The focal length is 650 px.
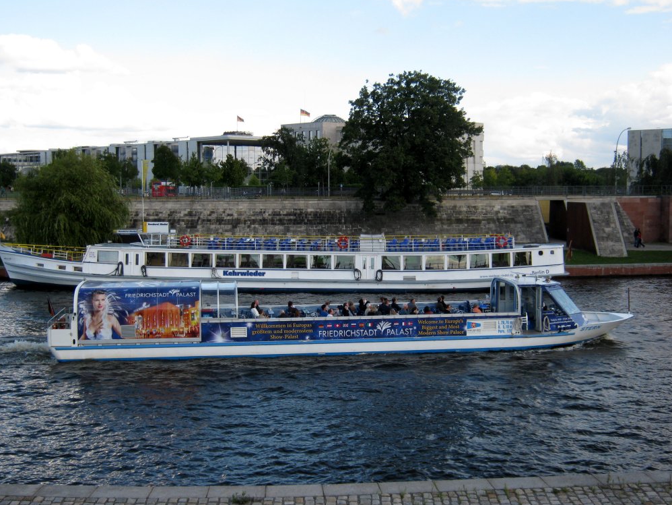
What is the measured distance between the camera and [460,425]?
61.9 ft

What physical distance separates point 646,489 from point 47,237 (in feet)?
138

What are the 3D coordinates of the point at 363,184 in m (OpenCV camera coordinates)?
(2.49, -6.21, 59.10)

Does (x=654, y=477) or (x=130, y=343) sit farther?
(x=130, y=343)

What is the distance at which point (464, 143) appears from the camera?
59.7 meters

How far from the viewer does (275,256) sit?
1610 inches

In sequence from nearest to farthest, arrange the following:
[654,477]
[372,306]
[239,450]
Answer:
[654,477] → [239,450] → [372,306]

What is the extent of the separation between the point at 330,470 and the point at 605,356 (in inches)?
598

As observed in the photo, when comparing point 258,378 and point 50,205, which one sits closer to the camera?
point 258,378

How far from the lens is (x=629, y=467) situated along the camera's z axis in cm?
1604

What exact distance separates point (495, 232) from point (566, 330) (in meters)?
34.8

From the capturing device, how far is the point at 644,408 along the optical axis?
2039 centimetres

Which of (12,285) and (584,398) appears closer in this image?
(584,398)

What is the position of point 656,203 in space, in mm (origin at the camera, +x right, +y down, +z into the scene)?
(32204, -4944, 64970)

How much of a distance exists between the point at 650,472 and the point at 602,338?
15529 millimetres

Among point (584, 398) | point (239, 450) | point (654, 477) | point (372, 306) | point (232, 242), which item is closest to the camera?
point (654, 477)

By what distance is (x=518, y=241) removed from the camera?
60.7 metres

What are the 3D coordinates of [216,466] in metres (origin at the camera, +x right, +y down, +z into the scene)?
(-2.98, 5.32, 16.13)

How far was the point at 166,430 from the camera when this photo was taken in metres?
18.6

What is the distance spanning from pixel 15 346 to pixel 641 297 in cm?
3399

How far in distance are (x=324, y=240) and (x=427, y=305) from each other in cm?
1823

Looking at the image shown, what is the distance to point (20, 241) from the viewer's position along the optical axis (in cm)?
4609

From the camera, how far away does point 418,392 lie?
71.4ft
